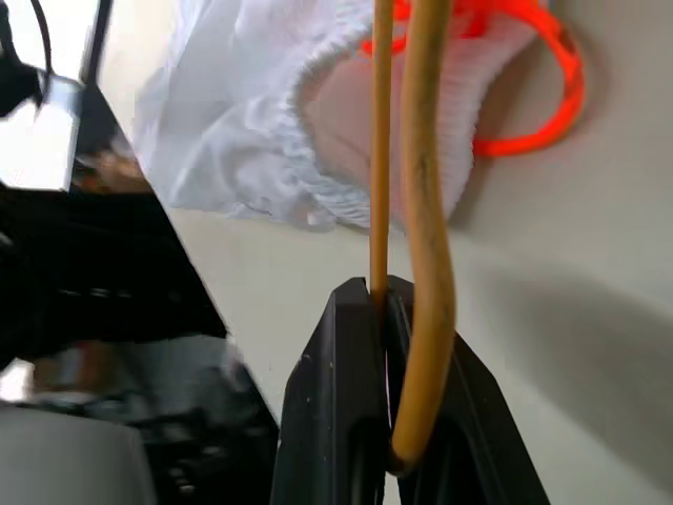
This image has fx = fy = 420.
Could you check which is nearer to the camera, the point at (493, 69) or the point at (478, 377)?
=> The point at (478, 377)
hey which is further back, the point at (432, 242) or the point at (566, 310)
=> The point at (566, 310)
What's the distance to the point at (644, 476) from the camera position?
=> ~3.8 inches
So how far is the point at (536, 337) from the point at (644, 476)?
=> ~1.5 inches
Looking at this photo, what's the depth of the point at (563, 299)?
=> ~4.4 inches
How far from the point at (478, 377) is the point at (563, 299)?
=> ~2.4 inches
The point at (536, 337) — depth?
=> ~4.5 inches
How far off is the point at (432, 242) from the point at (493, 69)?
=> ~3.4 inches
